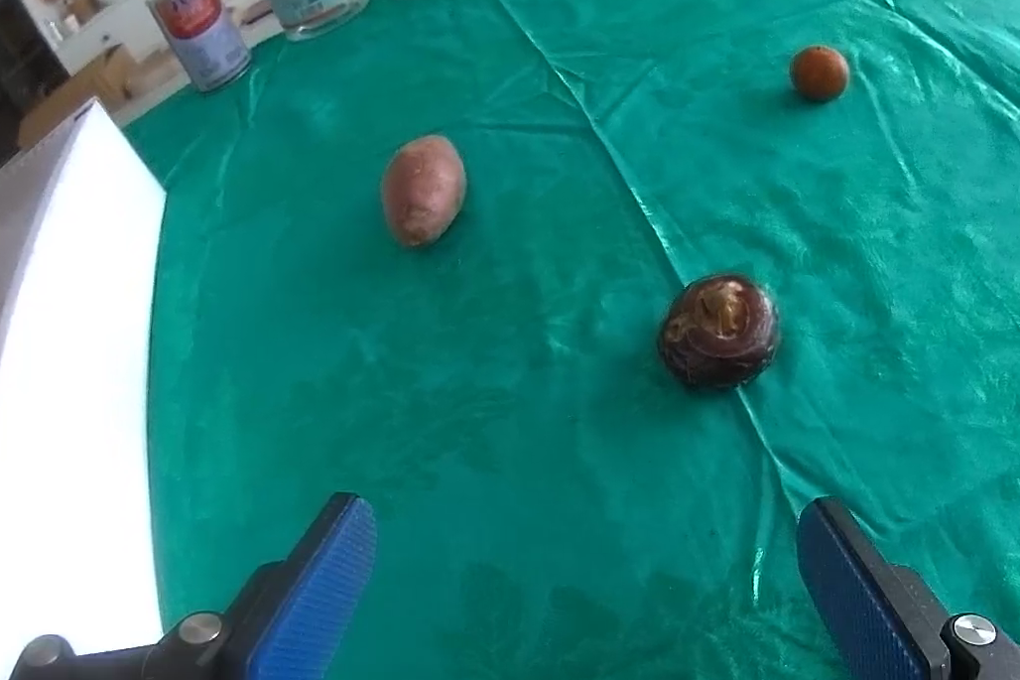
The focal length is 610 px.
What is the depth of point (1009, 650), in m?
0.063
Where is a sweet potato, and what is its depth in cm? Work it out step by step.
Location: (422, 183)
Edges: (382, 201), (466, 180)
Apparent span = √((466 - 382)² + (201 - 180)²) = 87 px
Physical span ≈ 4.0 cm
Distance = focal length × physical span / apparent span = 610 × 4.0 / 87 = 28.0 cm
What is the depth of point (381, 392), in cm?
24.2
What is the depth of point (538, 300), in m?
0.254
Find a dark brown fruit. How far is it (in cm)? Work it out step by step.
Location: (719, 336)
Edges: (658, 338), (778, 323)
Apparent span = √((778 - 658)² + (338 - 323)²) = 121 px
Physical span ≈ 4.2 cm
Distance = focal length × physical span / apparent span = 610 × 4.2 / 121 = 21.2 cm
